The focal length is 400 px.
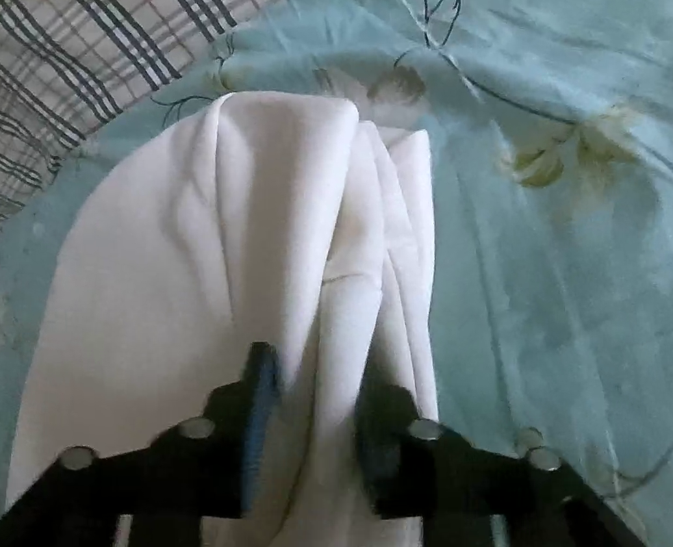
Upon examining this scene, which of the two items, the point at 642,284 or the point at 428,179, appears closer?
the point at 642,284

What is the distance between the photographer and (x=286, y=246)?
0.409ft

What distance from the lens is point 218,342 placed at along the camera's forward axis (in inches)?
5.56

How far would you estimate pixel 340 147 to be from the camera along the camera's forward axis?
131mm

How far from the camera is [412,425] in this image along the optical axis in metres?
0.085

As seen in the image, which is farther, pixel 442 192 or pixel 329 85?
pixel 329 85

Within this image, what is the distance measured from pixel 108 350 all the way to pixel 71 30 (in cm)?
32.4

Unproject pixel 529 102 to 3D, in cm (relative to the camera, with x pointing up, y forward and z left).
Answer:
(7.2, 14.7, -8.5)

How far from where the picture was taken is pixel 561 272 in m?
0.119

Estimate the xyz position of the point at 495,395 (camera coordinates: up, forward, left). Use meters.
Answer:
(-0.039, 0.116, -0.051)

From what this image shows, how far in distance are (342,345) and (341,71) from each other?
6.91 inches

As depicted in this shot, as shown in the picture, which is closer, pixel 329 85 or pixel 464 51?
pixel 464 51

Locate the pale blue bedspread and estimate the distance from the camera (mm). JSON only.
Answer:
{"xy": [606, 279], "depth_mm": 108}

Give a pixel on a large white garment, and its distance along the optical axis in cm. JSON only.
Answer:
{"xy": [249, 240], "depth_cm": 14.3}

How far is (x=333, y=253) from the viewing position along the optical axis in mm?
126

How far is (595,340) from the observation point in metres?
0.103

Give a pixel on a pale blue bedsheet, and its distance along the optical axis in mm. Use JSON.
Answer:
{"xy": [606, 246], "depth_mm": 112}

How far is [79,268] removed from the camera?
20.2 cm

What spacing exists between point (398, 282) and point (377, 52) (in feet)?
0.491

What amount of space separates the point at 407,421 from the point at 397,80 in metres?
0.172
